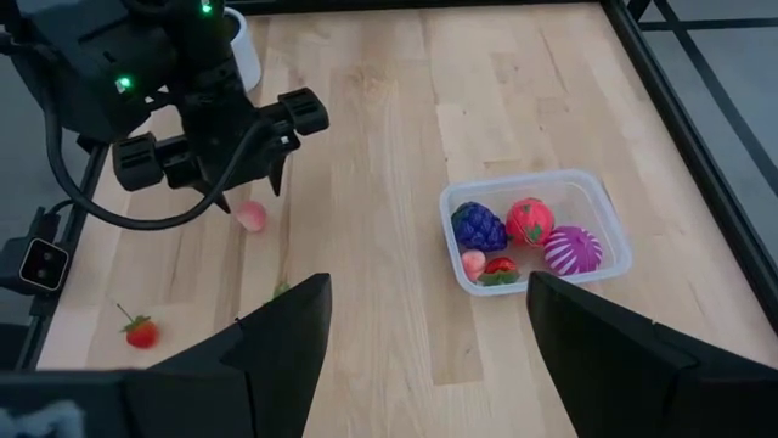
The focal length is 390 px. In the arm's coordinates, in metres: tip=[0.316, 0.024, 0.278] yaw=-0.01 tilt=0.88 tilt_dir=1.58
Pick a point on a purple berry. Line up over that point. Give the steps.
Purple berry: pixel (479, 225)
Where the gripper would land: (407, 398)
Gap right in the image: about 0.074 m
Gap up in the image: about 0.156 m
Image right, in the arm's axes = (cos(yaw), sin(yaw)) = (cos(-0.01), sin(-0.01)) = (1.000, -0.010)
Image up, in the arm's axes = (-sin(yaw), cos(yaw)) = (0.010, 1.000)
Move = gap right * image right + gap up * image up = 0.074 * (1.000, -0.010) + 0.156 * (0.010, 1.000) = (0.076, 0.155) m
Goal = tip + move = (0.316, 0.024) + (0.076, 0.155) = (0.392, 0.179) m
Length of the move = sqrt(0.076^2 + 0.155^2) = 0.173 m
Lined up already (within 0.02 m)? 0.173 >= 0.02, so no
